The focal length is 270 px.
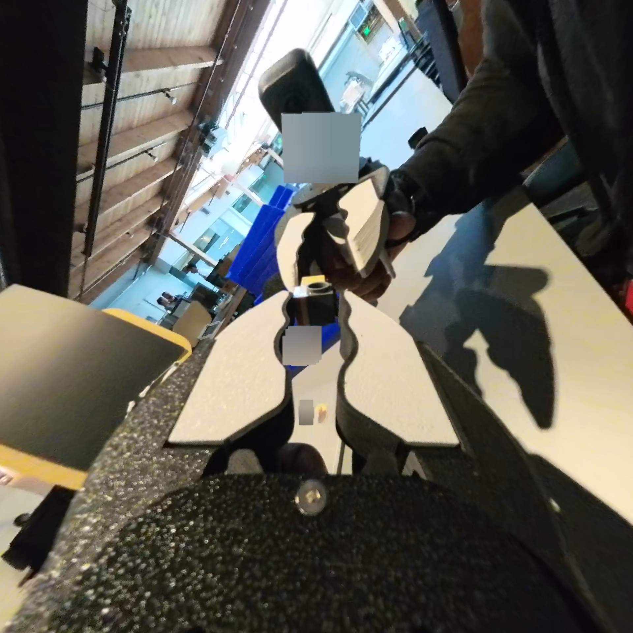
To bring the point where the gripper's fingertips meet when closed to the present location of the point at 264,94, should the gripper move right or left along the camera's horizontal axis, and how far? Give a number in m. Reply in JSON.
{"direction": "left", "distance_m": 0.036}

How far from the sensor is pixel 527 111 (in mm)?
278

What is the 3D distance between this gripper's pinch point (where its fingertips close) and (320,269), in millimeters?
92

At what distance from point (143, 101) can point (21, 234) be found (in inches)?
111.89

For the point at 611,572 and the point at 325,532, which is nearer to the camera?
the point at 325,532

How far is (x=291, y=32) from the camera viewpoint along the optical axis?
4705 millimetres

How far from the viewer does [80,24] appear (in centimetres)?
156.0

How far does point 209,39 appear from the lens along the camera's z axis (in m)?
4.399

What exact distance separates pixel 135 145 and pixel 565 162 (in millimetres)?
5700

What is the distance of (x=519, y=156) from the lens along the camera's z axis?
0.302 m

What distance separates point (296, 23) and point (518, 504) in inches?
271.47

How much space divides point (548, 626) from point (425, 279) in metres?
0.343

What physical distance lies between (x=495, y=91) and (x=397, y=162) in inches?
23.77

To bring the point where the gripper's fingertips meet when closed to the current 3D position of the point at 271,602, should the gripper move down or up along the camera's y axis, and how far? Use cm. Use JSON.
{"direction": "down", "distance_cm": 5.2}

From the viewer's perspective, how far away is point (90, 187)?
168.55 inches

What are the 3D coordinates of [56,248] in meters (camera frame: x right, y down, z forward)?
(-2.895, -0.759, 2.961)

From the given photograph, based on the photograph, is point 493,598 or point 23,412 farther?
point 23,412

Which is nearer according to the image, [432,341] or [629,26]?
[629,26]

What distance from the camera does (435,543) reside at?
4.3cm

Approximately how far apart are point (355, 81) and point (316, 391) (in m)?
5.682

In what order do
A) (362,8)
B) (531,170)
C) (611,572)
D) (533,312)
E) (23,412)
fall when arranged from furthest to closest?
(362,8)
(23,412)
(531,170)
(533,312)
(611,572)

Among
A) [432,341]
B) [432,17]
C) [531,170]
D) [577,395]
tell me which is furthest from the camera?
[432,17]

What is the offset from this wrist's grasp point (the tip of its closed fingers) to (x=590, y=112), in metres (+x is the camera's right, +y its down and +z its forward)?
(0.186, -0.127, 0.036)

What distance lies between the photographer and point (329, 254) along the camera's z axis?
0.751 ft

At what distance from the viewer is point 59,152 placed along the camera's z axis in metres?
2.155

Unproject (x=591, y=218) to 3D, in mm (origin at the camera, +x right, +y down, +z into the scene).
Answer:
(295, -106, 285)

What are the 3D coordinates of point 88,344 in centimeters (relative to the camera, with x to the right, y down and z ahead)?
(-50.4, 6.2, 58.7)
